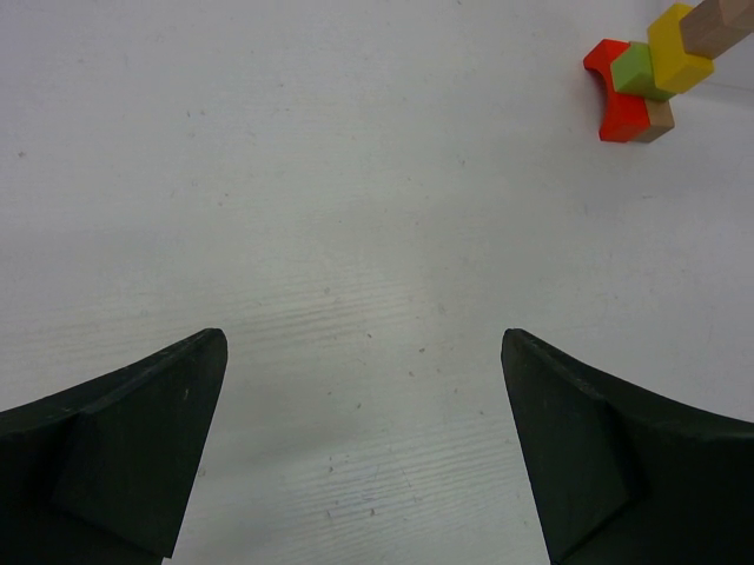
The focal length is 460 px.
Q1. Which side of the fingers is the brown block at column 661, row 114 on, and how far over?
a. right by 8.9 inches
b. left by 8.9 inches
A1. a

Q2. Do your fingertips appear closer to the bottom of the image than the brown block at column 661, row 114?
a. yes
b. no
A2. a

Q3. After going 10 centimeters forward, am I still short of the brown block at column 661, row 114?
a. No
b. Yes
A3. b

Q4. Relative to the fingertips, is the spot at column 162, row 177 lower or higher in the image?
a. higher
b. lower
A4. a

